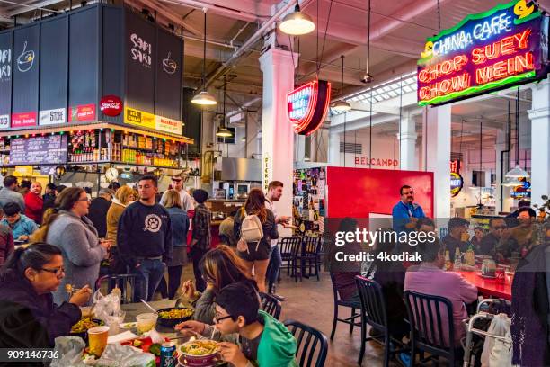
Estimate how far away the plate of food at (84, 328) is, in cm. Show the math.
Edge pixels: (70, 334), (103, 323)
Real size ≈ 18.4 cm
Size in pixels = √((103 − 70)² + (334 − 323)²) = 35 px
Focal length ≈ 400 px
Depth = focal length × real size ÷ size in pixels = 400 × 18.4 ÷ 35 = 210.3 cm
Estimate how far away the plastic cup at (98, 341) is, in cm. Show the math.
Edge pixels: (100, 325), (97, 357)
Real size ≈ 15.0 cm
Size in pixels = √((100 − 97)² + (357 − 325)²) = 32 px
Depth = focal length × real size ÷ size in pixels = 400 × 15.0 ÷ 32 = 187.5 cm
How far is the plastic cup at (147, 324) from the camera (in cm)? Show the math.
Edge pixels: (136, 320), (157, 320)
Real size ≈ 11.7 cm
Size in pixels = 157 − 136 = 21 px
Depth = focal length × real size ÷ size in pixels = 400 × 11.7 ÷ 21 = 222.9 cm
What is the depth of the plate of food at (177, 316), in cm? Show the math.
Edge pixels: (157, 317), (192, 316)
Real size ≈ 20.6 cm
Size in pixels = √((192 − 157)² + (317 − 316)²) = 35 px
Depth = focal length × real size ÷ size in pixels = 400 × 20.6 ÷ 35 = 235.4 cm
